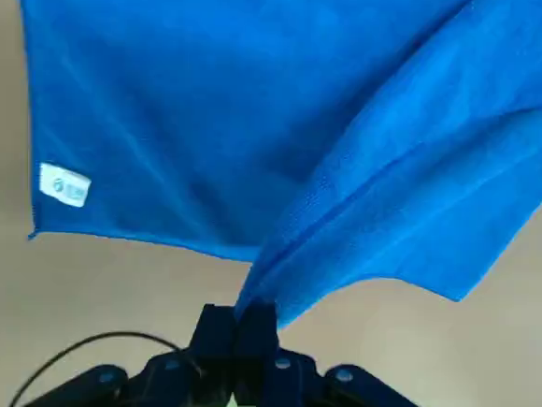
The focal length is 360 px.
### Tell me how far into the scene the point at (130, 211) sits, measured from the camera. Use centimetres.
26.7 centimetres

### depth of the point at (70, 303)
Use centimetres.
30.9 centimetres

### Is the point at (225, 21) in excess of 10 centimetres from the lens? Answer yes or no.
yes

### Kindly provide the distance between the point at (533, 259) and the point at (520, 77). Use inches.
8.6 inches

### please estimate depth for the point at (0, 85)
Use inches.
8.4 inches

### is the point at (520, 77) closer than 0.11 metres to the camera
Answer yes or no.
no

